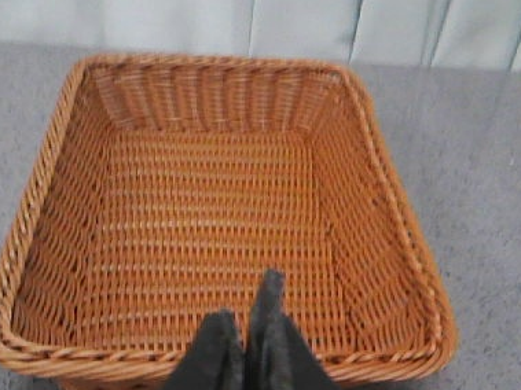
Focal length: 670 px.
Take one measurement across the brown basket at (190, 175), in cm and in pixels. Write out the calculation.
Actual size ≈ 24.5 cm
Edge pixels: (9, 232), (410, 209)
Size in pixels = sqrt((410 - 9)^2 + (232 - 209)^2) = 402 px
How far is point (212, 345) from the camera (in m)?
0.099
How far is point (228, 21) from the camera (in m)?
0.730
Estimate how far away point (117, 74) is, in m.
0.575
